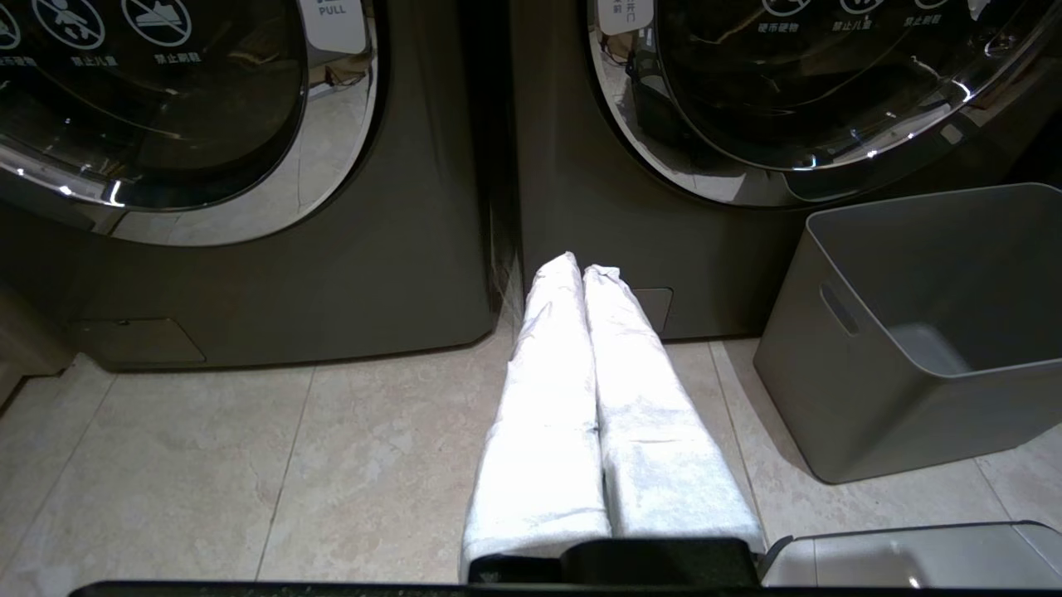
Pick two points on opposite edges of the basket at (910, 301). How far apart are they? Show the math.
True size ~ 37.1 cm
Edges: (897, 199), (932, 465)
Size in the image = sqrt((932 - 897)**2 + (465 - 199)**2) = 268 px
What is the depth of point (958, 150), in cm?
67.7
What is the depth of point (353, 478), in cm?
80.7
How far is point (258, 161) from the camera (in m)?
0.611
